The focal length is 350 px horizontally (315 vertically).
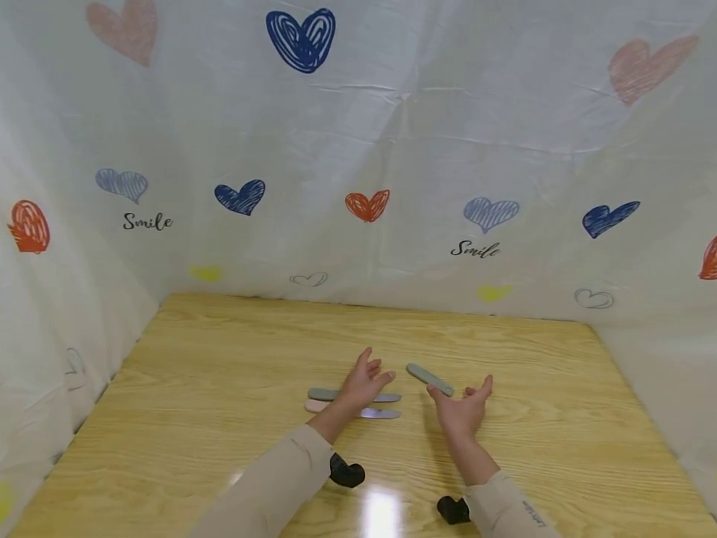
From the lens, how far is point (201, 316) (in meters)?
0.766

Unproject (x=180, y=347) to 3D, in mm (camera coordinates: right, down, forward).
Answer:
(-360, 175, 690)

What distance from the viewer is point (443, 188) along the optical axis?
0.542 m

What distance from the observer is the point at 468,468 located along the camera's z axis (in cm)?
48.7

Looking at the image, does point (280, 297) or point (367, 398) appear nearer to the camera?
point (367, 398)

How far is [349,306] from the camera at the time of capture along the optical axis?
0.843 m

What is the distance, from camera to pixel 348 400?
0.529 meters

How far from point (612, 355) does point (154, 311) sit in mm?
1026

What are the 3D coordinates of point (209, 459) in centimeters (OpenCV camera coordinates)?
(-23.4, 33.0, 53.6)

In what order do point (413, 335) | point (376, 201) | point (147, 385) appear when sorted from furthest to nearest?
point (413, 335), point (147, 385), point (376, 201)

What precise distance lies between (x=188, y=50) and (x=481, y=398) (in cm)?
70.3

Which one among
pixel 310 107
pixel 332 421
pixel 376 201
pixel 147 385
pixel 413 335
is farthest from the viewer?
pixel 413 335

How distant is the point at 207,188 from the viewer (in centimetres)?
58.0

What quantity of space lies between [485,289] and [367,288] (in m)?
0.254

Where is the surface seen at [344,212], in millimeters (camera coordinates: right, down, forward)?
(-24, -105, 579)

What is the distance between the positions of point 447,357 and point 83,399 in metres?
0.669

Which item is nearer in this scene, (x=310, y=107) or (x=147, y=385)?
(x=310, y=107)

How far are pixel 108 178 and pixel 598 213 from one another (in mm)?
816

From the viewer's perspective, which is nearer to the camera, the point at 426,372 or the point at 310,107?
the point at 310,107

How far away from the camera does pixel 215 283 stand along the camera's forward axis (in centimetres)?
79.1

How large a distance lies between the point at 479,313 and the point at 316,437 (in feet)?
1.802

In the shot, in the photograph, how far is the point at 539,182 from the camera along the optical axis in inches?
20.72

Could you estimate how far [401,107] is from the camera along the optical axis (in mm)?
429
